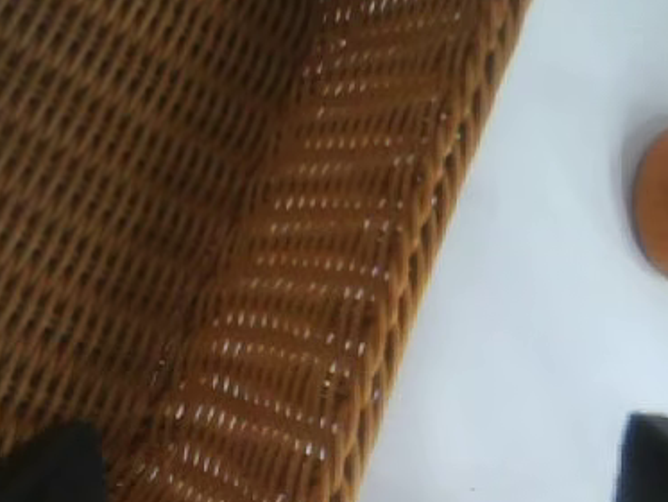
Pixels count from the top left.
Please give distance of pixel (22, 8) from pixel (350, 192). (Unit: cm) Around 11.3 cm, point to point.
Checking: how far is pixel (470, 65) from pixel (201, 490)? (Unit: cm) Around 15.5 cm, point to point.
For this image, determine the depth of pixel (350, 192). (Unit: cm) 29.6 cm, roughly.
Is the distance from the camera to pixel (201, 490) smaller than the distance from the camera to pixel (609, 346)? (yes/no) yes
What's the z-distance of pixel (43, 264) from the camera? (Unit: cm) It's roughly 28.9 cm from the lens.
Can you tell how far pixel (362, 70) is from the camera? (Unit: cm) That's 32.0 cm.
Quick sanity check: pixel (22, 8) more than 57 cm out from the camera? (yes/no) no
